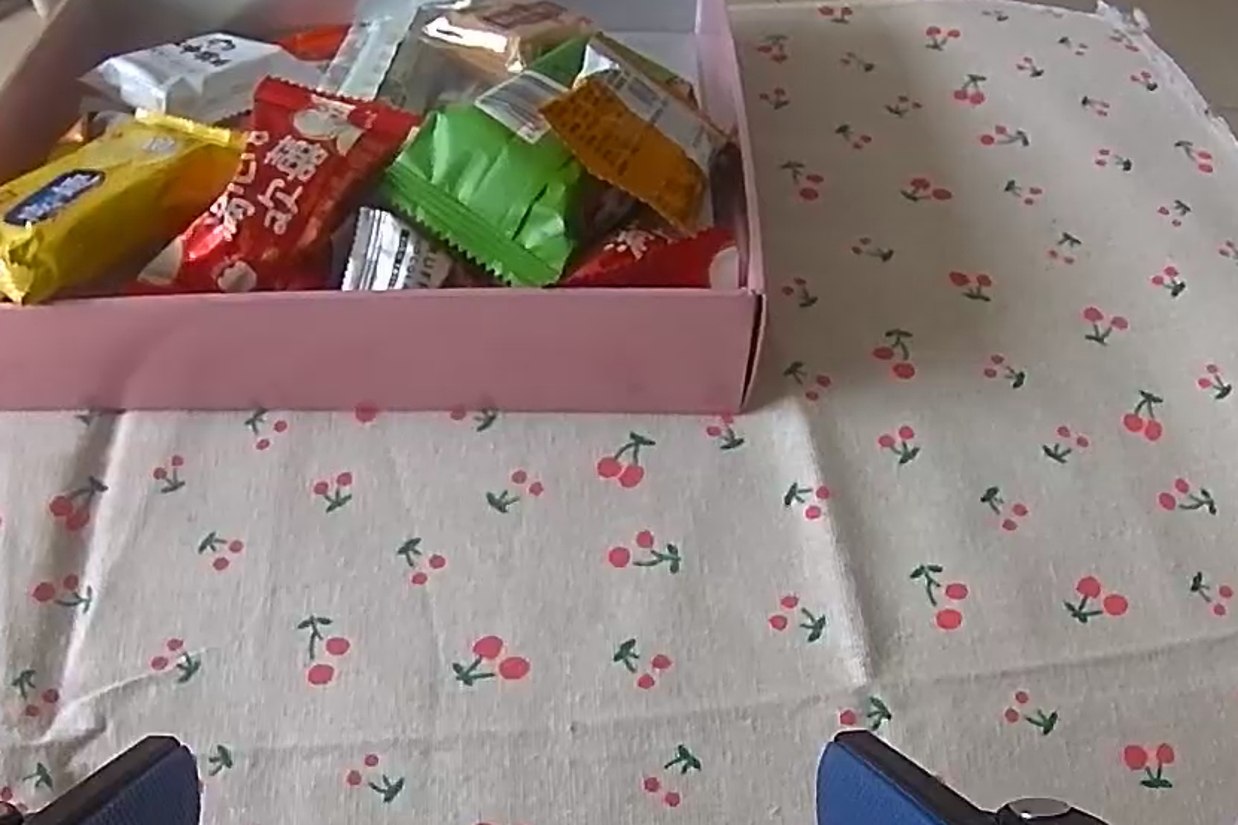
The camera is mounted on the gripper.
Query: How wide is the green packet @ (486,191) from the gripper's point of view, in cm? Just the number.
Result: 3.5
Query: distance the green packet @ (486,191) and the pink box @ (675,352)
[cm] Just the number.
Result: 6.5
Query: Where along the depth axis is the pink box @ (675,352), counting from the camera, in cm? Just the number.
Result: 27.8
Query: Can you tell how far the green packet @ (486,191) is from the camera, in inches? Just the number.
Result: 11.2
